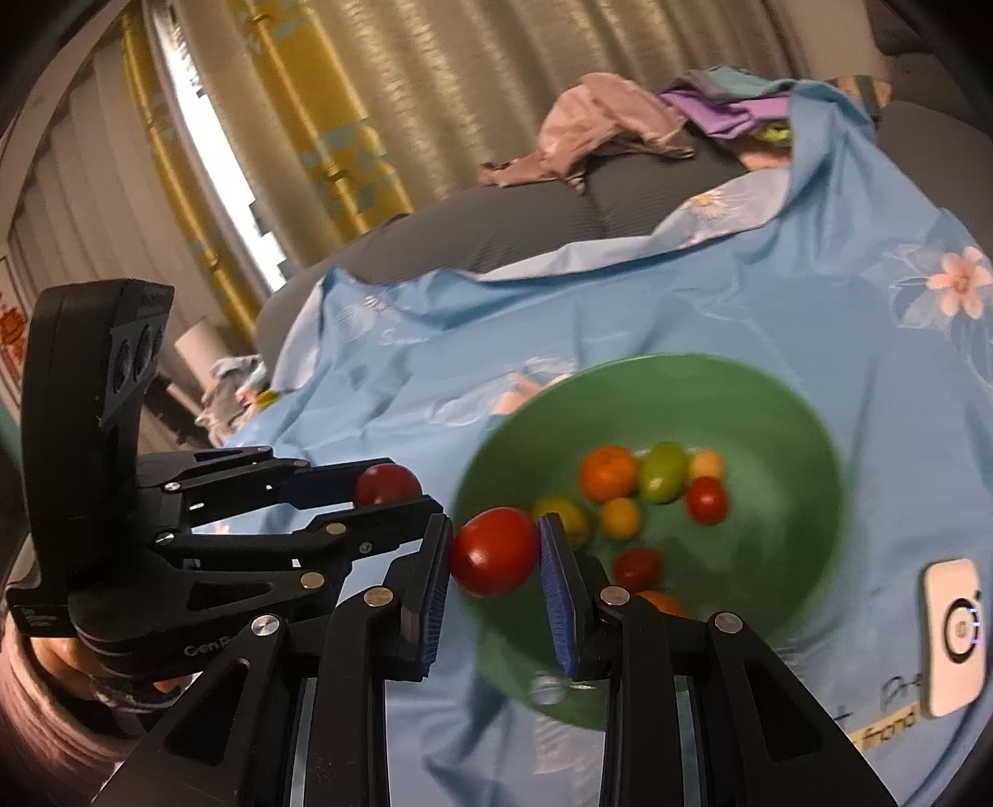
The physical width of the red tomato at (494,553) comes out to 29 mm.
The distance between the lens and the green bowl at (763,562) is 166 mm.
The camera sees the red tomato at (494,553) at a depth of 106 mm.
